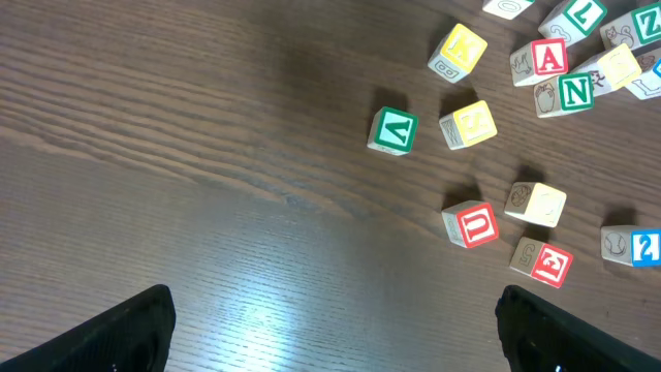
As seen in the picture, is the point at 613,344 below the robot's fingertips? Yes.
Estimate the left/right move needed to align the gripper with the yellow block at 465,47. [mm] Right 106 mm.
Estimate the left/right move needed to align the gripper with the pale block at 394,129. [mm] Right 48 mm.
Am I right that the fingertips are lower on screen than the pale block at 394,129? Yes.
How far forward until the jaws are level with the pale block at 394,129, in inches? 7.3 in.
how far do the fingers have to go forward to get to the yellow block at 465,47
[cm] 21.8 cm.
